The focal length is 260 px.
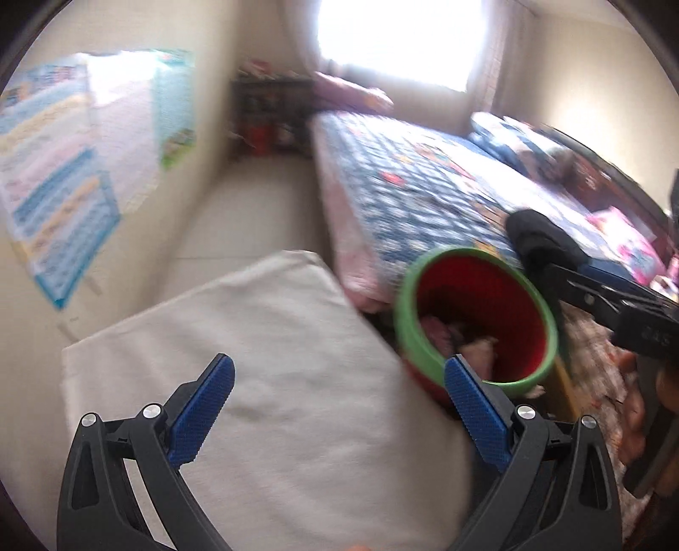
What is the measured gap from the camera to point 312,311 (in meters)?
0.410

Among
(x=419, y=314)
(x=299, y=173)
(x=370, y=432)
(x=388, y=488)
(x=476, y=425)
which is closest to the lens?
(x=476, y=425)

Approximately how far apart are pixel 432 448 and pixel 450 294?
275 mm

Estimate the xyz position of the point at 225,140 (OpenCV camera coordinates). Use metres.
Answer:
(-0.892, -1.137, 1.669)

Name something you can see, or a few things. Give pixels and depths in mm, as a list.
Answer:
- bin (475, 321): 470 mm

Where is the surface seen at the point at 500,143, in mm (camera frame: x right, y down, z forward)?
(1168, -1034, 1410)

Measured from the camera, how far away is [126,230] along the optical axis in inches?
26.31

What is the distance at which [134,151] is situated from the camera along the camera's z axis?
0.615 metres

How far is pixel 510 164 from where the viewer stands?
1.394 m

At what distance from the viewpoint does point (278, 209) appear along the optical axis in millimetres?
1437

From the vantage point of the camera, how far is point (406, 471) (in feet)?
0.830

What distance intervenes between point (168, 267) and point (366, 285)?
1025 mm

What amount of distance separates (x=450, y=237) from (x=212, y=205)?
1.398m

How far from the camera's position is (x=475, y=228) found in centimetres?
61.2

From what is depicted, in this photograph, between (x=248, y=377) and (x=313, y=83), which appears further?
(x=313, y=83)

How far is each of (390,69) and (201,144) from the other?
1.831 metres

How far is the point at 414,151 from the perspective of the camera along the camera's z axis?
1.059m

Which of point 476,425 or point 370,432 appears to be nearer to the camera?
point 476,425
